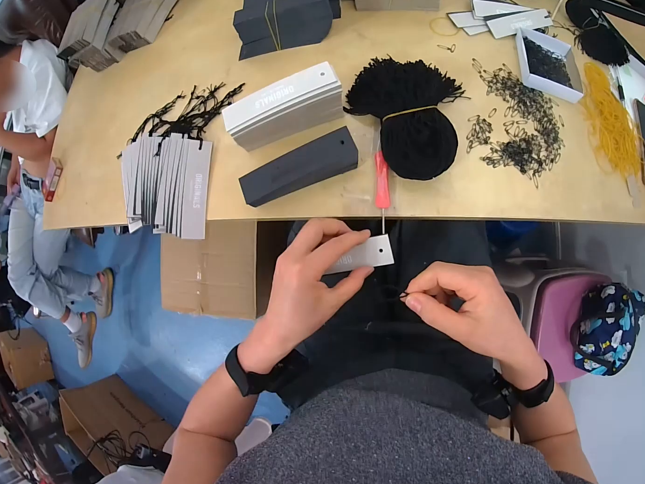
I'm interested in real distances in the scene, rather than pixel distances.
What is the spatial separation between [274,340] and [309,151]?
191mm

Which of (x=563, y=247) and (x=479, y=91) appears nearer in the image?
(x=479, y=91)

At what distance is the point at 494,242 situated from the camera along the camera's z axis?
2.949 ft

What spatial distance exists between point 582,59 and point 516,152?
274mm

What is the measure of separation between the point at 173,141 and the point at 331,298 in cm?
29.1

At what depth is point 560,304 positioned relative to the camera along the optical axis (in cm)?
47.4

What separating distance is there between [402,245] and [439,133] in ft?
0.83

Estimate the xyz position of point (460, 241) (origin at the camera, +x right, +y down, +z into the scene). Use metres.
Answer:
(0.198, -0.001, 0.379)

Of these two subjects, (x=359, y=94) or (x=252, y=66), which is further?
(x=252, y=66)

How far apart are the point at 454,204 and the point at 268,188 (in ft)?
0.66

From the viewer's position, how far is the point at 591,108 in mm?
245

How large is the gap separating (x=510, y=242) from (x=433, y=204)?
82.5 centimetres

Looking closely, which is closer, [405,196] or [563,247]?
[405,196]

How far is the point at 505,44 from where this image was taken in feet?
0.93

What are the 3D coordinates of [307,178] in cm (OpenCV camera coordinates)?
(-1.5, -6.4, 28.5)

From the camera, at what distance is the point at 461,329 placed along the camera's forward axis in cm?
21.4

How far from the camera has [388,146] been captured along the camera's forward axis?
279 mm

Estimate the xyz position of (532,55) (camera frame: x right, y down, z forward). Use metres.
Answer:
(0.294, -0.276, 0.265)

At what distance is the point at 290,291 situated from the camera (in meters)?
0.26

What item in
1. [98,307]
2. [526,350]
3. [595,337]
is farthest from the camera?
[98,307]

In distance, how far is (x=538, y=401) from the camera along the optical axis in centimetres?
20.7

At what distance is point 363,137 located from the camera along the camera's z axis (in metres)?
0.31

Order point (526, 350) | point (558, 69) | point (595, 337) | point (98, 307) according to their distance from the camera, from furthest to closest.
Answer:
point (98, 307) > point (595, 337) > point (558, 69) > point (526, 350)
